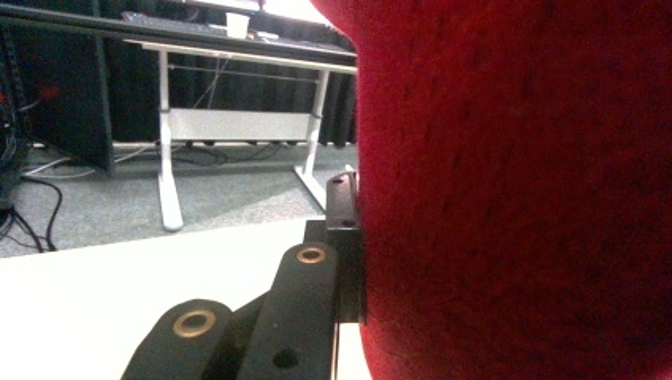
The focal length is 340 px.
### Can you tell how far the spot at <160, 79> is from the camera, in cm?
128.4 cm

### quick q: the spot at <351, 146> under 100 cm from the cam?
No

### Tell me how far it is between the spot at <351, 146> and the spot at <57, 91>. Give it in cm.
161.2 cm

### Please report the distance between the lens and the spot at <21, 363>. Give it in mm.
289 mm

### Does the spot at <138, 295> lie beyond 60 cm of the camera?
No

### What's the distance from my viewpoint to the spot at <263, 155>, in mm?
2013 mm

